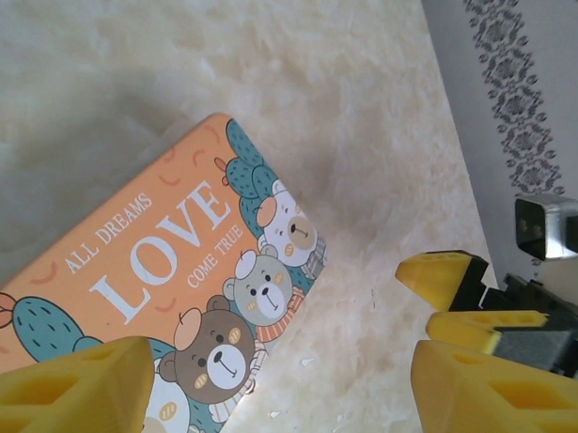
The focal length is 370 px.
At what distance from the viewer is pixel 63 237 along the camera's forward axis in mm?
161

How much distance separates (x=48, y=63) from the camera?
231 mm

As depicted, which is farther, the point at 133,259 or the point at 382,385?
the point at 382,385

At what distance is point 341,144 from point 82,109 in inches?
10.23

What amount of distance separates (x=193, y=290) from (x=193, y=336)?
0.024 metres

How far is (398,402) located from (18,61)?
465 millimetres

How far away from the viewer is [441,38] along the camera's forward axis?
64.4 centimetres

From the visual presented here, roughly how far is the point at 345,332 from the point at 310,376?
61 millimetres

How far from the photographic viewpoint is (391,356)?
419 mm

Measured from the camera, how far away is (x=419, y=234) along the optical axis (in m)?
0.492

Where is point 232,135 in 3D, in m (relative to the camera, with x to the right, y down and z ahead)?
(-0.035, -0.050, 0.228)

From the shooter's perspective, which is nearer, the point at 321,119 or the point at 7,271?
the point at 7,271

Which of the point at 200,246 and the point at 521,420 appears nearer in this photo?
the point at 521,420

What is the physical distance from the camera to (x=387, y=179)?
460mm

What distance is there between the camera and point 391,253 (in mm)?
446

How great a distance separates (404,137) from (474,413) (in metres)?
0.472

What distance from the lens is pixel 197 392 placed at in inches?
7.52

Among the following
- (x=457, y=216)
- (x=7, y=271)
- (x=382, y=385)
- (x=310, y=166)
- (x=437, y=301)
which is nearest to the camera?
(x=7, y=271)

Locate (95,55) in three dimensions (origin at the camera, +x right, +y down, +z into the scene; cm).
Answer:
(-13.3, -11.1, 25.1)

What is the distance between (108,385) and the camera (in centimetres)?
7.1

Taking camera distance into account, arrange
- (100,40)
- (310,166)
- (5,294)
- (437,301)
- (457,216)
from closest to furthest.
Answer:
(5,294) < (100,40) < (437,301) < (310,166) < (457,216)

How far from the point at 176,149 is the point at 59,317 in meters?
0.100

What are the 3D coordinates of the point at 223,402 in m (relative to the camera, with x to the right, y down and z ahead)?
(-0.036, 0.102, 0.199)
